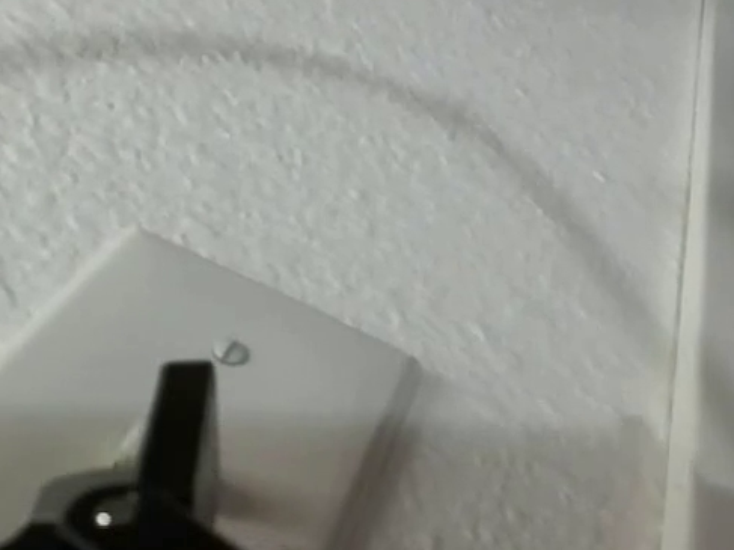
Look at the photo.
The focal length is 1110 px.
**Is the surface at (323, 353) or the surface at (71, 409) the nearer one?**
The surface at (71, 409)

**Is the surface at (2, 247) or the surface at (559, 53) the nearer one?**
The surface at (2, 247)

**Is the surface at (192, 403) or the surface at (597, 217) the nearer one?**
The surface at (192, 403)

**Looking at this photo, what's the depth of the surface at (565, 380)? A rough figure will do. Don't use digits.**
Twenty-five centimetres

